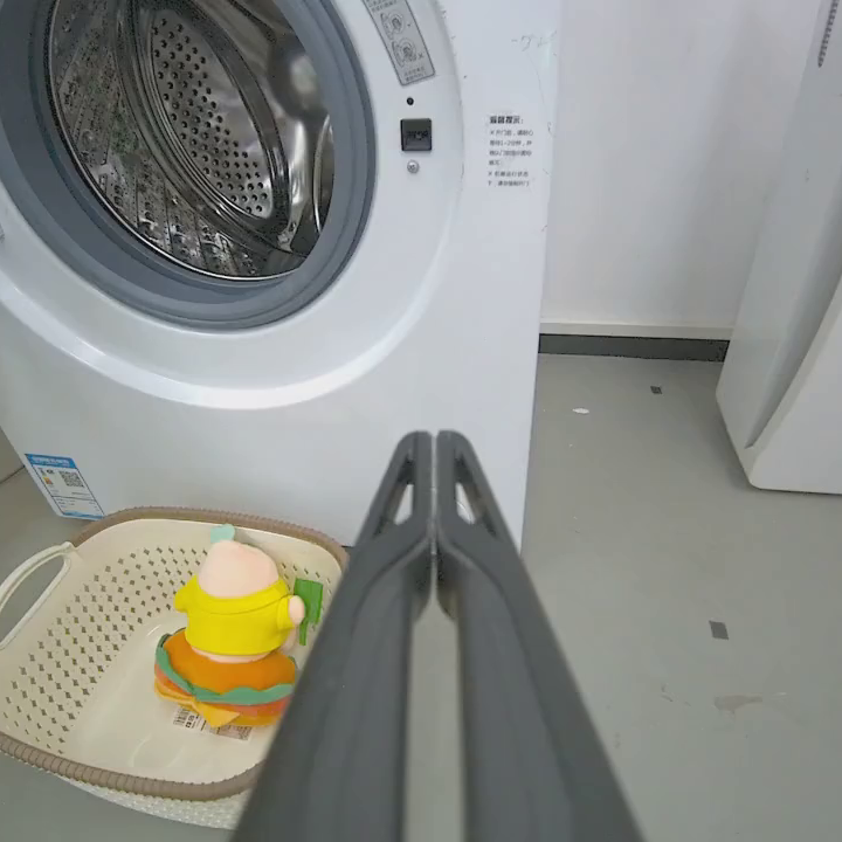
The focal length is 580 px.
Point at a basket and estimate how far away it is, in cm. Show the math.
Pixel: (59, 703)
Endpoints: (80, 787), (199, 510)
Span in the image = √((199 - 80)² + (787 - 510)²) = 301 px
Actual span ≈ 25.1 cm
Distance from the camera = focal length × actual span / span in the image = 580 × 25.1 / 301 = 48.4 cm
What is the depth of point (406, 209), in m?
0.45
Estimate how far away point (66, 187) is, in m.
0.53
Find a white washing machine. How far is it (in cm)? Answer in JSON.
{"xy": [215, 214], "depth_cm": 82.6}
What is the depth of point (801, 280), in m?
0.62
